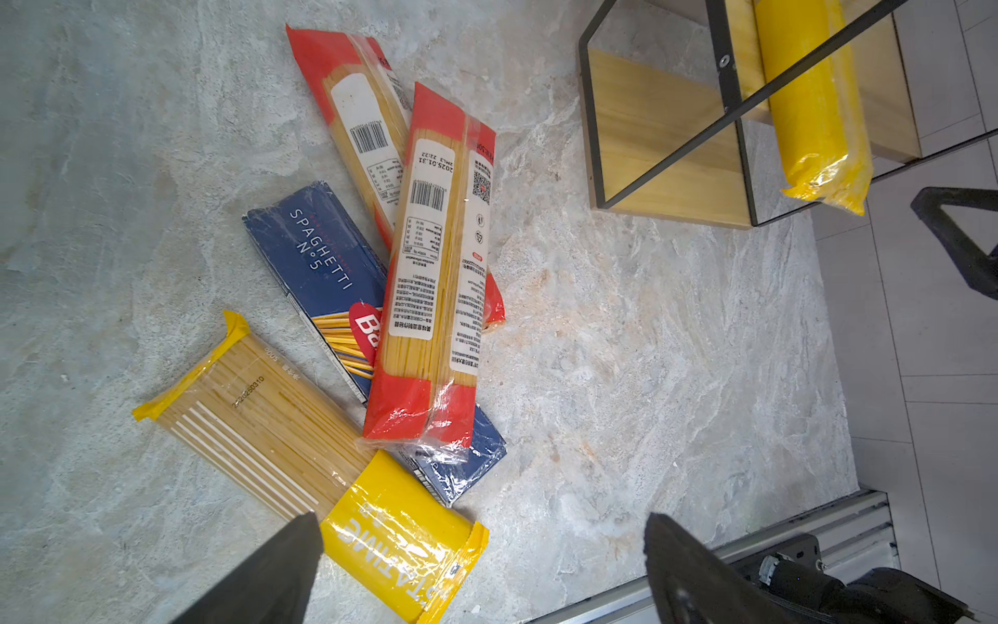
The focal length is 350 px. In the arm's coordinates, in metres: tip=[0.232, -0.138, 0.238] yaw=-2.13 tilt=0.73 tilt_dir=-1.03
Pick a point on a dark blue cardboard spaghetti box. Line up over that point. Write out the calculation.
Dark blue cardboard spaghetti box: at (318, 271)
Going straight down, the gripper lands at: (395, 439)
Gap right in the picture ≈ -0.062 m
Gap up in the picture ≈ 0.119 m
Picture right, in the arm's axes = (cos(yaw), sin(yaw)) = (cos(-2.13), sin(-2.13)) = (-0.531, -0.848)
Picture up, in the arm's axes = (-sin(yaw), cos(yaw)) = (0.848, -0.531)
Move = gap right × picture right + gap up × picture up = -0.062 × (-0.531, -0.848) + 0.119 × (0.848, -0.531) = (0.134, -0.011) m
New position = tip + move = (0.232, -0.138) + (0.134, -0.011) = (0.366, -0.149) m
Distance to move = √(0.134² + (-0.011)²) = 0.134 m
Lined up before the move (within 0.02 m)? 0.134 ≥ 0.02, so no
